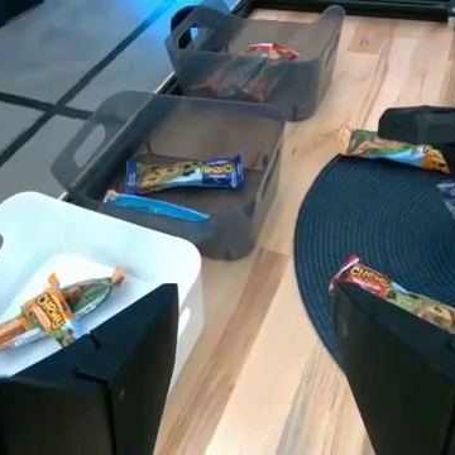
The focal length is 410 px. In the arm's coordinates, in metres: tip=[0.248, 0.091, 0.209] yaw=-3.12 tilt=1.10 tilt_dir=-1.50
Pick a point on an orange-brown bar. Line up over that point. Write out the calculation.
Orange-brown bar: at (53, 310)
Going straight down, the gripper lands: below the image
Gap right in the image ≈ -0.163 m
Gap up in the image ≈ 0.116 m
Image right, in the arm's axes = (cos(yaw), sin(yaw)) = (cos(-3.12), sin(-3.12)) = (-1.000, -0.022)
Image up, in the arm's axes = (-sin(yaw), cos(yaw)) = (0.022, -1.000)
Move = gap right × image right + gap up × image up = -0.163 × (-1.000, -0.022) + 0.116 × (0.022, -1.000) = (0.166, -0.112) m
Goal = tip + move = (0.248, 0.091) + (0.166, -0.112) = (0.414, -0.021) m
Distance to move = √(0.166² + (-0.112)²) = 0.200 m
Lined up to begin with (within 0.02 m)? 0.200 ≥ 0.02, so no
